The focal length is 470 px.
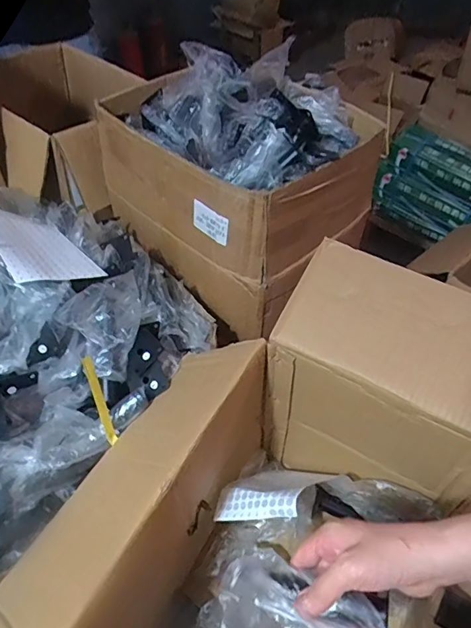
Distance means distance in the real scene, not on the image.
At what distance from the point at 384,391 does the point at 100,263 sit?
42.4 centimetres

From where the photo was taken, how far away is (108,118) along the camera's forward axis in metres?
0.77

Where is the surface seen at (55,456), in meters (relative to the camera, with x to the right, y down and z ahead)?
(-0.206, 0.164, 0.538)

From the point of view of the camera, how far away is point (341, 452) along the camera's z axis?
2.212 feet

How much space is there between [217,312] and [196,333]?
0.11 meters

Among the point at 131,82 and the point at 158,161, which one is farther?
the point at 131,82

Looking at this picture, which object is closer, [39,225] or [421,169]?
[39,225]

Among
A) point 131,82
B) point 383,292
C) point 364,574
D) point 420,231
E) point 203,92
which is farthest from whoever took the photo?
point 420,231

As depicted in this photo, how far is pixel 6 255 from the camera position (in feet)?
1.91

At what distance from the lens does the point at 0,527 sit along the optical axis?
1.660ft

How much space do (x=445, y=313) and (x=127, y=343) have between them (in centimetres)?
39.8

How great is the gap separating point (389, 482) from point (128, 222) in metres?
0.64

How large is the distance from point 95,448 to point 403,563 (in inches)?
14.17

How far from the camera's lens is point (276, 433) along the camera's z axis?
0.73 m

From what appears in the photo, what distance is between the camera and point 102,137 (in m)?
0.81

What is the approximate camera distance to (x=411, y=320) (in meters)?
0.55

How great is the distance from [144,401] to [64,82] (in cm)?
95.9

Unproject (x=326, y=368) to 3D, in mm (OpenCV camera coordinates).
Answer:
(106, 63, 547)

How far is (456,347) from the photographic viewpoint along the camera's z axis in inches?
20.71

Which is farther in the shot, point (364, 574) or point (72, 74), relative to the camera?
point (72, 74)

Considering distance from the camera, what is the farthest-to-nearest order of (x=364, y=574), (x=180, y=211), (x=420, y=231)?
(x=420, y=231) > (x=180, y=211) > (x=364, y=574)

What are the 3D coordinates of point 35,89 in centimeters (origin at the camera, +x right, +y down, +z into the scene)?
(-50.5, -56.6, 118.1)

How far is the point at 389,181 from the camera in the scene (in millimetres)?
1809
